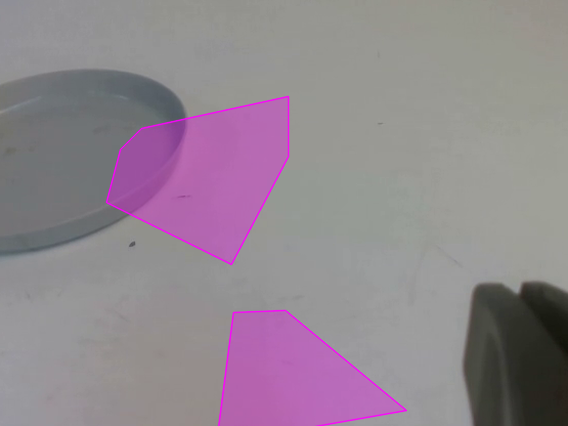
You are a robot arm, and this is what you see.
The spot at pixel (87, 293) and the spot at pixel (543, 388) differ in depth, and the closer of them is the spot at pixel (543, 388).
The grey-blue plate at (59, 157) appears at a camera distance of 0.393m.
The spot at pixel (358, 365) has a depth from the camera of 0.268m.
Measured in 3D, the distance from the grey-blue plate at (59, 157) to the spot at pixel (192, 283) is 0.147m.
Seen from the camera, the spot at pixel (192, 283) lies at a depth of 0.308m.
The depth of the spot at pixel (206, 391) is 0.260m.
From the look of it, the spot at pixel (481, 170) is 0.372m from the camera.
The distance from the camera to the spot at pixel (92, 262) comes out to 0.321m.
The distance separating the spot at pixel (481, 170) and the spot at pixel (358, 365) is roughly 0.163m.
